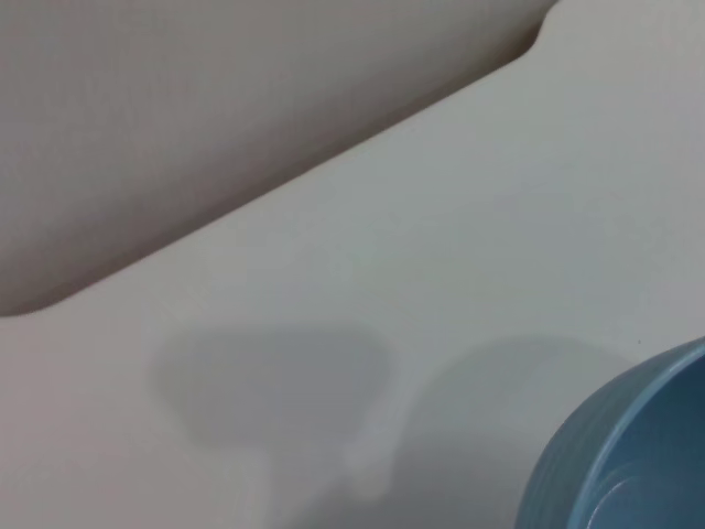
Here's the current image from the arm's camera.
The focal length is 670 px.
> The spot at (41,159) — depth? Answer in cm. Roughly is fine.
29 cm
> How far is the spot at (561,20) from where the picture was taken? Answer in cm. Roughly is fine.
42 cm
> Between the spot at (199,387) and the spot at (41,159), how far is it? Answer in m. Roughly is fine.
0.12 m
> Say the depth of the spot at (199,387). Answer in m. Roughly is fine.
0.30 m
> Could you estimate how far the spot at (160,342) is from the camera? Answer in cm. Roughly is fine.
31 cm
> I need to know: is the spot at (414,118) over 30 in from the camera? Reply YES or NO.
NO
